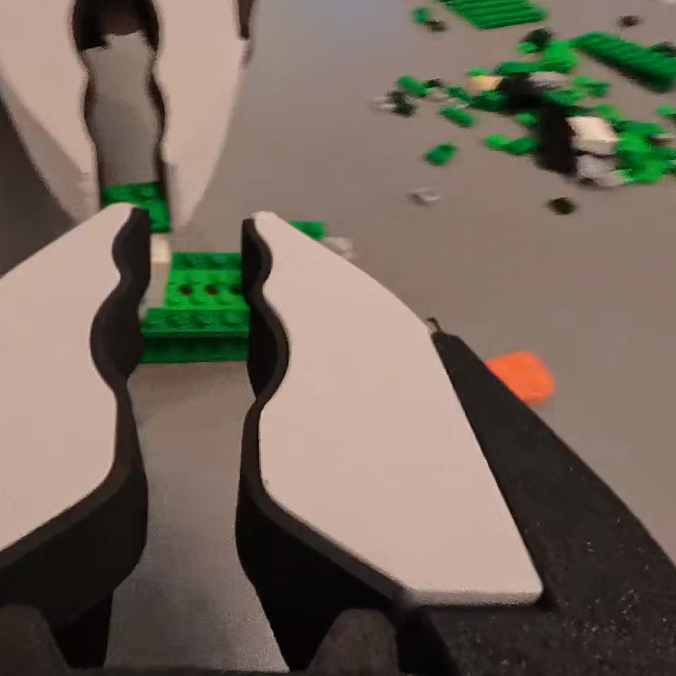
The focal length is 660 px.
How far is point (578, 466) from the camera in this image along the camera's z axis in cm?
8.5

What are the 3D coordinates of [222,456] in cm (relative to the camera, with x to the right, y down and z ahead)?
(-3.4, 3.2, 18.8)

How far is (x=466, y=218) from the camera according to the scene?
0.294 metres

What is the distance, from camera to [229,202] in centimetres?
25.4

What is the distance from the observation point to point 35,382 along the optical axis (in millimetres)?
80

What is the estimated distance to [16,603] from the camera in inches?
2.45

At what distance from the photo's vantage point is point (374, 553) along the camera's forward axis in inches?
2.78

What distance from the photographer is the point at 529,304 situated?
0.887ft

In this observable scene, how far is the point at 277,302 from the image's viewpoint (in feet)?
0.329

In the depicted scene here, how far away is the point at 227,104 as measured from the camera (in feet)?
0.574
